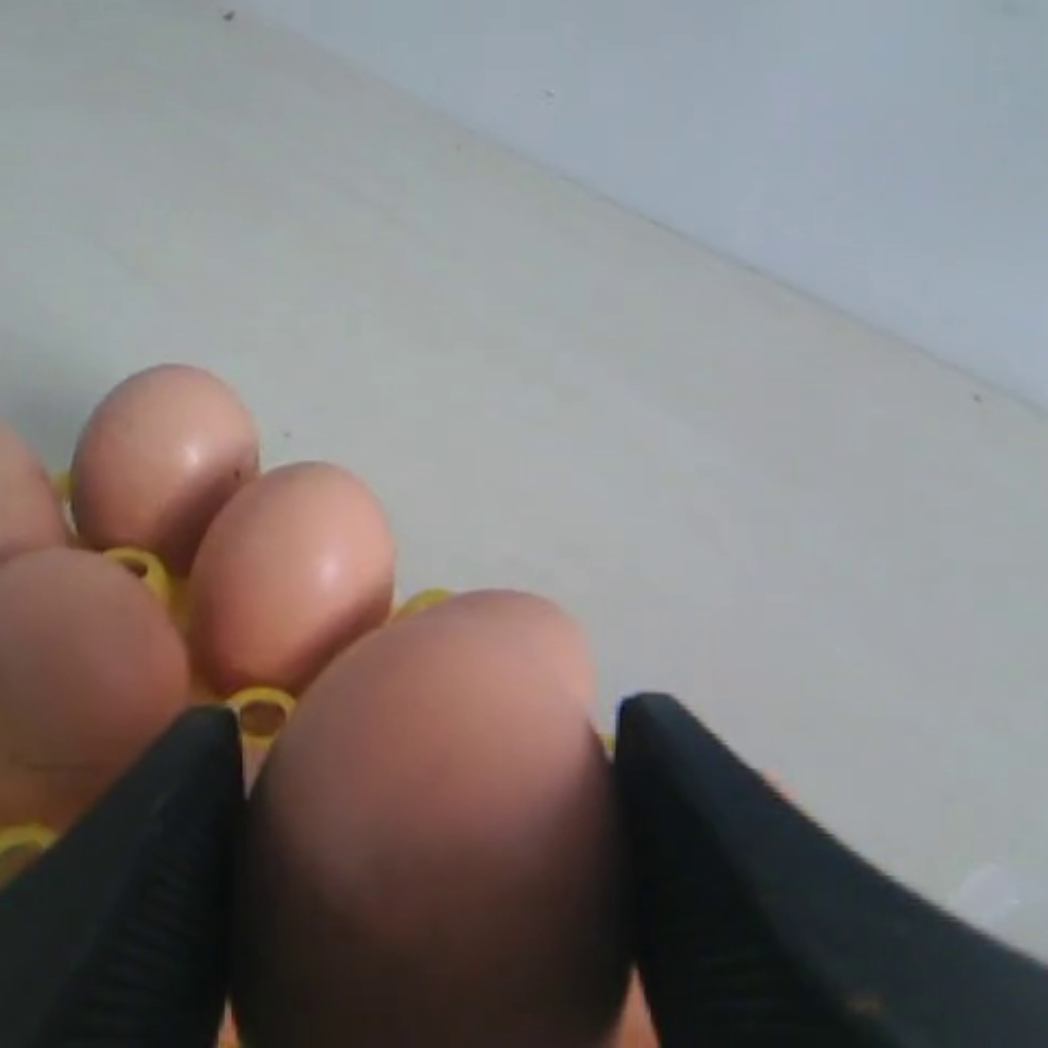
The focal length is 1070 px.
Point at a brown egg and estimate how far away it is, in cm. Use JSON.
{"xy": [426, 841], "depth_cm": 9.6}
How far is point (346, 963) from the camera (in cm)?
9.4
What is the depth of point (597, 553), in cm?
31.6
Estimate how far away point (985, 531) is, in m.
0.344
